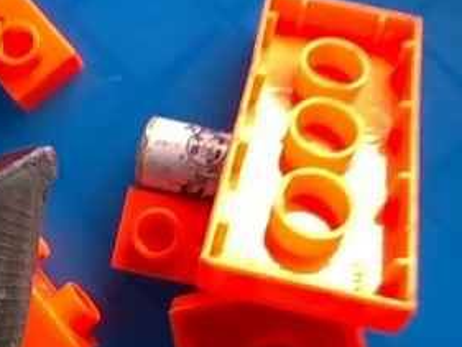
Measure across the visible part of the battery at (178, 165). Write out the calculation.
Real size ≈ 1.4 cm
Edges: (172, 191), (188, 124)
Size in the image = √((188 - 172)² + (191 - 124)²) = 69 px
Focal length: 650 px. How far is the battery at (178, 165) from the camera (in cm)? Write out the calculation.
Distance = focal length × real size / size in the image = 650 × 1.4 / 69 = 13.2 cm
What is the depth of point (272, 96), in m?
0.125
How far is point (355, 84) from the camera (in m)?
0.123
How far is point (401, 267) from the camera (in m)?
0.104
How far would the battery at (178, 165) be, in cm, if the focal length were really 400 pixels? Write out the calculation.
Distance = focal length × real size / size in the image = 400 × 1.4 / 69 = 8.1 cm
